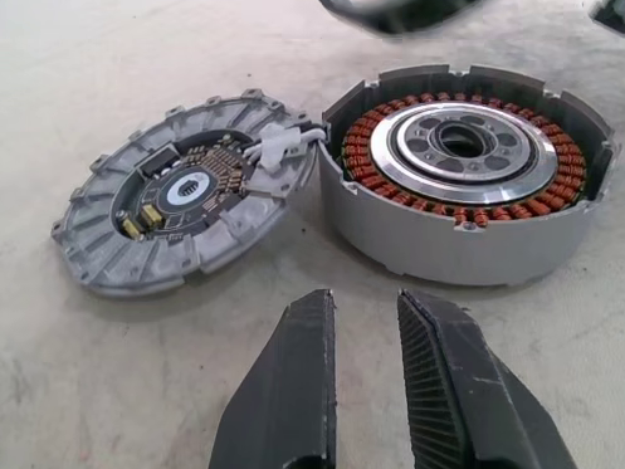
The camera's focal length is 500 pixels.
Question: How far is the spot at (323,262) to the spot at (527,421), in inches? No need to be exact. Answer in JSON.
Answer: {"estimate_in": 4}

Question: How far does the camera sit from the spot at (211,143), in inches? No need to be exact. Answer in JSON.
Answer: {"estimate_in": 7}

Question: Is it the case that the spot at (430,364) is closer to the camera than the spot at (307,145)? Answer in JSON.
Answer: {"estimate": true}

